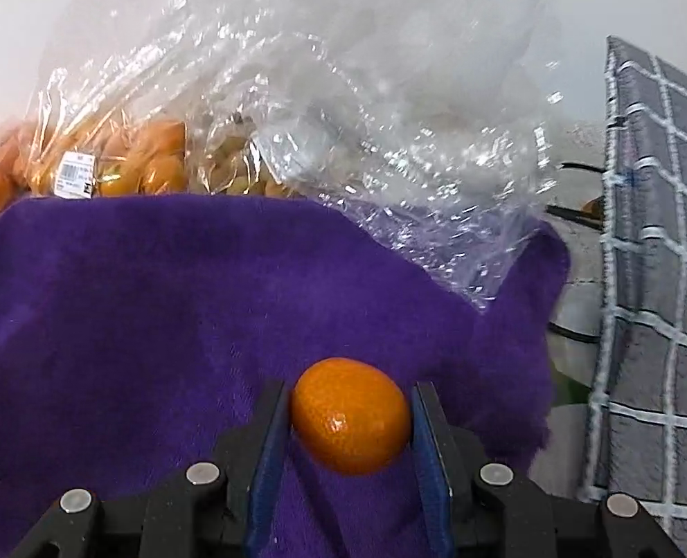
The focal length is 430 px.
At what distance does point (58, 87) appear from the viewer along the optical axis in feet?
0.897

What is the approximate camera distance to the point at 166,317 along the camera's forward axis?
211mm

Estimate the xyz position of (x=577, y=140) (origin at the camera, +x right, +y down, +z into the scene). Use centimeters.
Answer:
(20.0, -11.9, 31.3)

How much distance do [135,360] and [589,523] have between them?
203 mm

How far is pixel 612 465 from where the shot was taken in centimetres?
13.1

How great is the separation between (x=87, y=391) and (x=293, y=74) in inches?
7.95

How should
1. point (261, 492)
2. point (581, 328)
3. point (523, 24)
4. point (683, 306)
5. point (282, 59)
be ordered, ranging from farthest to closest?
point (282, 59), point (581, 328), point (683, 306), point (523, 24), point (261, 492)

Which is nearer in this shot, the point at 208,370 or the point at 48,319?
the point at 208,370

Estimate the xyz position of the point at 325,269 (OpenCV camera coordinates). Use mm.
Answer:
(-9, -5, 216)

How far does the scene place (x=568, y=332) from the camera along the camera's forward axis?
19.6cm

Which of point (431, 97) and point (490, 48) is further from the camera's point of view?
point (431, 97)

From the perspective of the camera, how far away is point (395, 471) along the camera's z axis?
155 millimetres

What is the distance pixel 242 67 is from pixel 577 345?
249 mm

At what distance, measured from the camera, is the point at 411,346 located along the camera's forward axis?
0.623 ft

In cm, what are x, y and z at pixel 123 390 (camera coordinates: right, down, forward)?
(-10.8, 5.4, 18.5)

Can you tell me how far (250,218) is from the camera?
21.8 cm

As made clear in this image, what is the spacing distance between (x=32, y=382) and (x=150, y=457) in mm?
95

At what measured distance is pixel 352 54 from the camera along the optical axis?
20.4cm

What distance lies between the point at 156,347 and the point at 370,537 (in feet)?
0.447

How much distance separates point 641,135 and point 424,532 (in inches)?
8.84

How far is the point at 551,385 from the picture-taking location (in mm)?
132

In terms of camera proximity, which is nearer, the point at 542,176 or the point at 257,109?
the point at 542,176

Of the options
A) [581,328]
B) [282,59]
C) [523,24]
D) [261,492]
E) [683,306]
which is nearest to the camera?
[261,492]
